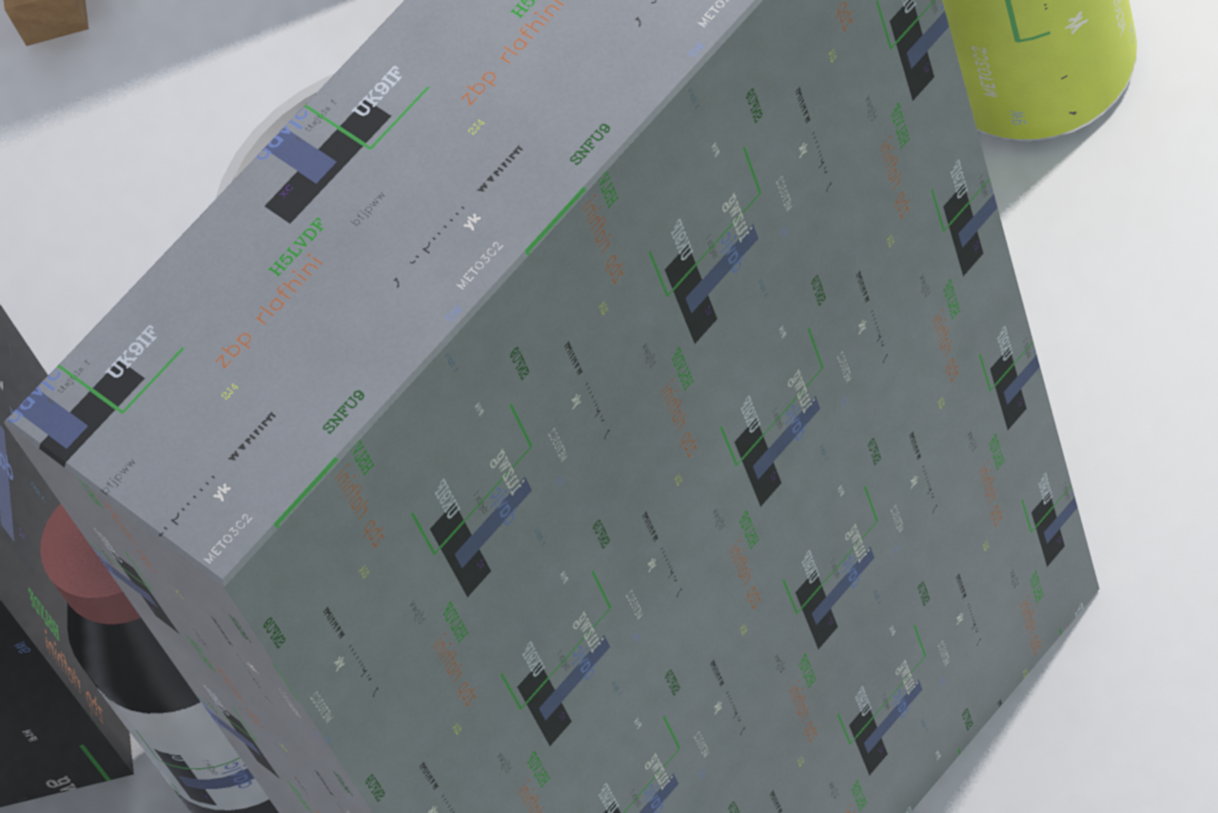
the spot at pixel (689, 627) z distance from camera (cm)	85
direct distance the spot at pixel (683, 791)–the spot at pixel (1019, 260) (cm)	22
depth order the spot at pixel (683, 791) vs the spot at pixel (1019, 260) - farther	spot at pixel (1019, 260)
range the spot at pixel (218, 470) to the spot at pixel (978, 776) (cm)	32
farthest of the spot at pixel (653, 25) and the spot at pixel (978, 776)	spot at pixel (978, 776)
the spot at pixel (218, 470) depth estimate (cm)	72
